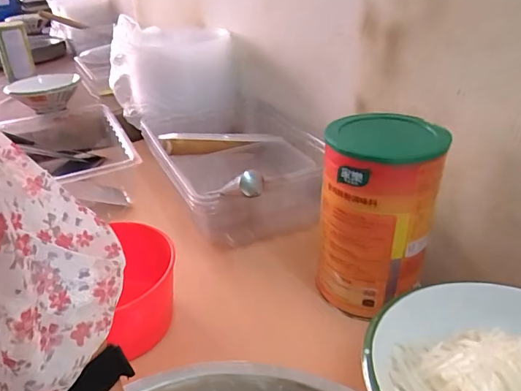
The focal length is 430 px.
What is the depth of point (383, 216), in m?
0.463
